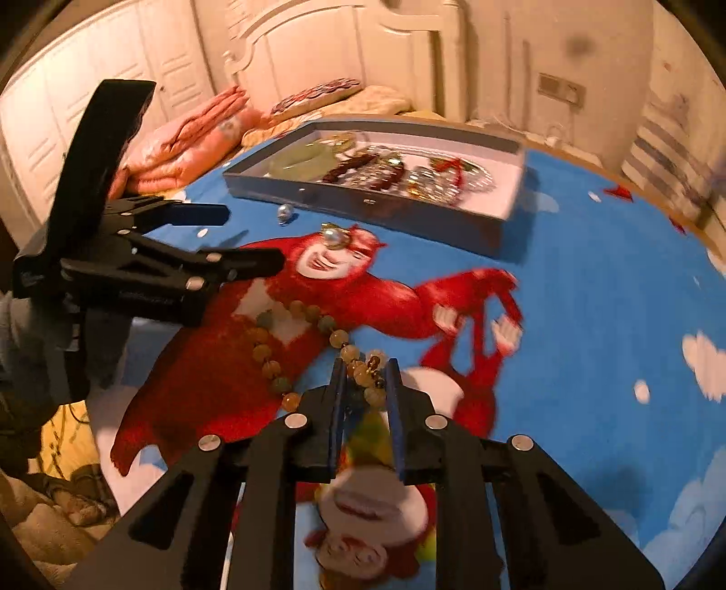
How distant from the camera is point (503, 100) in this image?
0.732 meters

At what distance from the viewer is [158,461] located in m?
0.108

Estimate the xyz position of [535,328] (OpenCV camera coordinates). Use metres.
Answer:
(0.095, 0.016, 0.135)

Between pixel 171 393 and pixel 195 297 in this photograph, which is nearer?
pixel 195 297

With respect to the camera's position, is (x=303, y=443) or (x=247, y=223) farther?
(x=247, y=223)

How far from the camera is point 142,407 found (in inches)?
5.16

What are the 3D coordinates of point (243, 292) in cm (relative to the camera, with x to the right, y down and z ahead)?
(-8.5, -0.6, 18.3)

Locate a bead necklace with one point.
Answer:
(313, 318)

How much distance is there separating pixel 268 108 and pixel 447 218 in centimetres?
147.3

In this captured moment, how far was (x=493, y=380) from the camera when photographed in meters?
0.121

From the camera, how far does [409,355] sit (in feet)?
0.453

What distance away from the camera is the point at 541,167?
0.249m

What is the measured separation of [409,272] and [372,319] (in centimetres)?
4.1

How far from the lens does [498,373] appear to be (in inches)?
4.86

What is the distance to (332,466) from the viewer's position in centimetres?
6.4

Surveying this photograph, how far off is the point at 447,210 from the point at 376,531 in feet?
0.576

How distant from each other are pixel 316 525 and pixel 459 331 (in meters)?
0.118

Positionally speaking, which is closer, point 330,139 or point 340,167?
point 340,167
